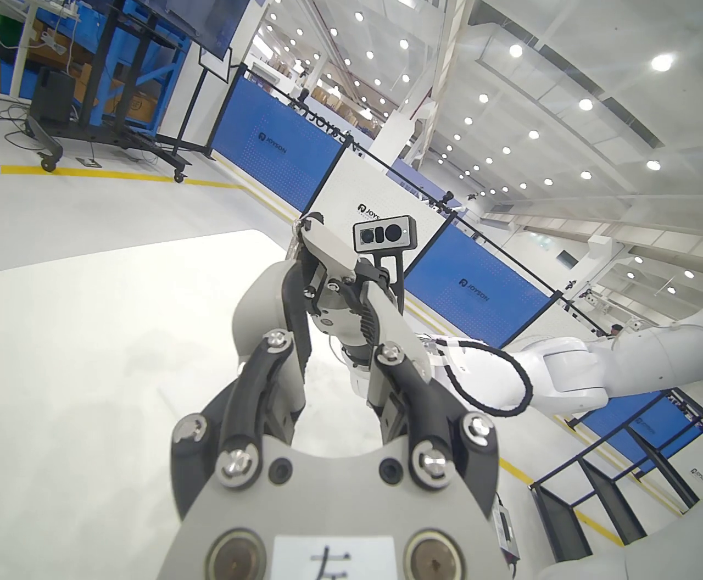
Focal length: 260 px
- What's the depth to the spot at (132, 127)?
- 2.23 meters
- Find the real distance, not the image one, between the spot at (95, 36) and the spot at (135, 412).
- 2.90 meters
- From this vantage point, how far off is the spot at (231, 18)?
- 1.80 meters
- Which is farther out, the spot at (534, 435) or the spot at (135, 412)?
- the spot at (534, 435)
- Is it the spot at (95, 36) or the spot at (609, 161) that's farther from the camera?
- the spot at (609, 161)
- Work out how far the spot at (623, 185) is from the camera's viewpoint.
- 3.98 meters
